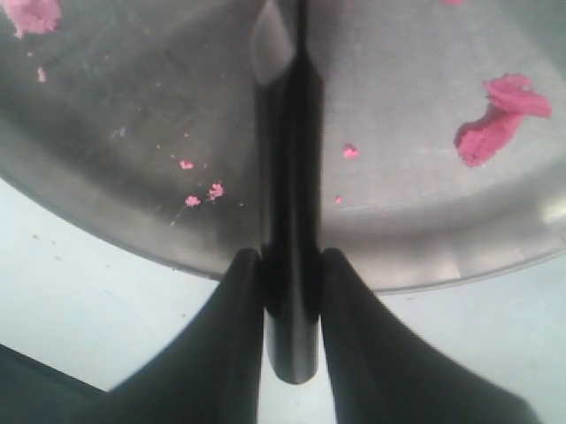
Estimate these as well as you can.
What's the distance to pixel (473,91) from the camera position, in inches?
roughly 5.0 inches
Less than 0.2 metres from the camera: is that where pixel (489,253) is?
yes
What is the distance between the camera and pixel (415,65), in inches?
roughly 4.8 inches
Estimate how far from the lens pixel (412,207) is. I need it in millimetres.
roughly 147 millimetres
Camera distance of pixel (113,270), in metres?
roughly 0.167 metres
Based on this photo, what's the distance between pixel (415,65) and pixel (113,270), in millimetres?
roughly 129 millimetres
